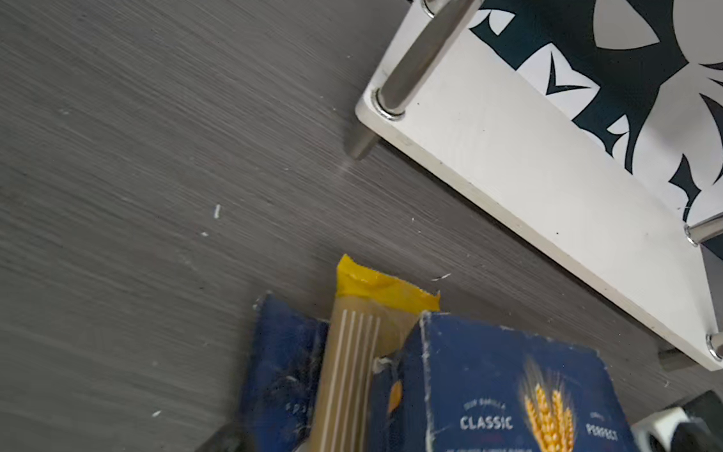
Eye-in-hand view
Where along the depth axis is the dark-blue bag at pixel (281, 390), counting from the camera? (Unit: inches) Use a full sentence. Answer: In this image, the depth of the dark-blue bag at pixel (281, 390) is roughly 10.4 in.
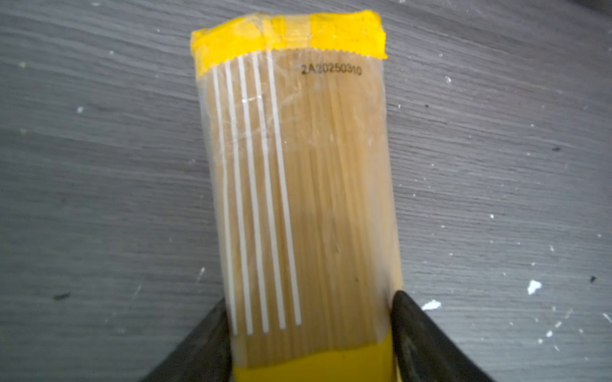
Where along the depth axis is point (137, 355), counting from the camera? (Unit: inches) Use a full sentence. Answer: In this image, the depth of point (137, 355) is roughly 3.5 in.
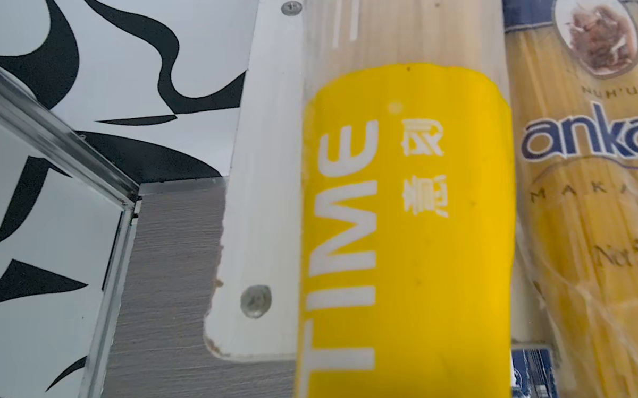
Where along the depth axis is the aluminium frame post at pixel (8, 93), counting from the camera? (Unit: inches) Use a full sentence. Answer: In this image, the depth of the aluminium frame post at pixel (8, 93) is roughly 19.4 in.
